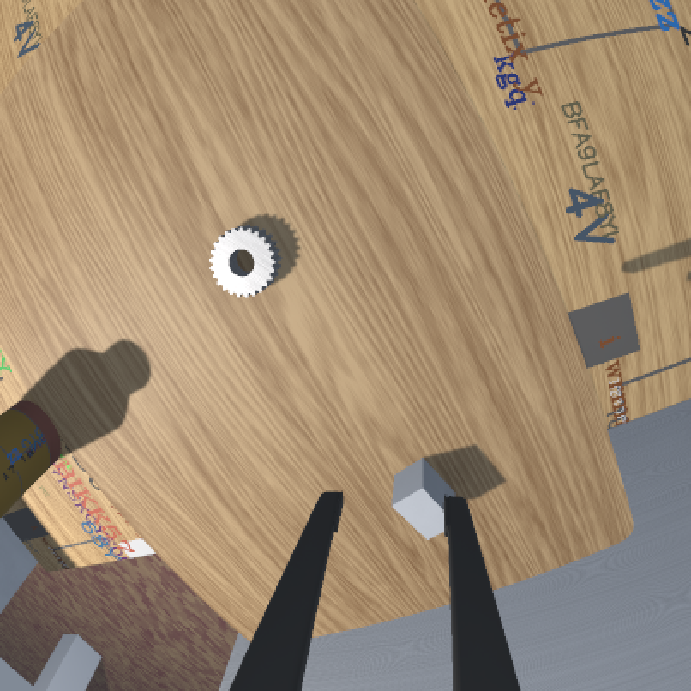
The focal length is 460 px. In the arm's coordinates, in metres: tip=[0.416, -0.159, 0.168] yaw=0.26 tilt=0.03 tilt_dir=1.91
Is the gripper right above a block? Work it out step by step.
Block: at (420, 498)
Spot straight below the gripper: (407, 356)
Gap right in the image: about 0.010 m
Gap up in the image: about -0.074 m
Image right, in the arm's axes = (cos(yaw), sin(yaw)) = (cos(0.26), sin(0.26)) = (0.966, 0.257)
Image up, in the arm's axes = (-sin(yaw), cos(yaw)) = (-0.257, 0.966)
Move = gap right * image right + gap up * image up = 0.010 * (0.966, 0.257) + (-0.074) * (-0.257, 0.966) = (0.029, -0.069) m
Target = tip + move = (0.416, -0.159) + (0.029, -0.069) = (0.445, -0.228) m
Length of the move = sqrt(0.029^2 + (-0.069)^2) = 0.075 m
Lined up (within 0.02 m)? 0.075 >= 0.02, so no
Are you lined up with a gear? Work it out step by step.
Gear: at (232, 268)
Spot straight below the gripper: (407, 356)
Gap right in the image: about -0.093 m
Gap up in the image: about 0.052 m
Image right, in the arm's axes = (cos(yaw), sin(yaw)) = (cos(0.26), sin(0.26)) = (0.966, 0.257)
Image up, in the arm's axes = (-sin(yaw), cos(yaw)) = (-0.257, 0.966)
Move = gap right * image right + gap up * image up = -0.093 * (0.966, 0.257) + 0.052 * (-0.257, 0.966) = (-0.103, 0.026) m
Target = tip + move = (0.416, -0.159) + (-0.103, 0.026) = (0.313, -0.133) m
Length of the move = sqrt((-0.103)^2 + 0.026^2) = 0.106 m
Lined up (within 0.02 m)? 0.106 >= 0.02, so no
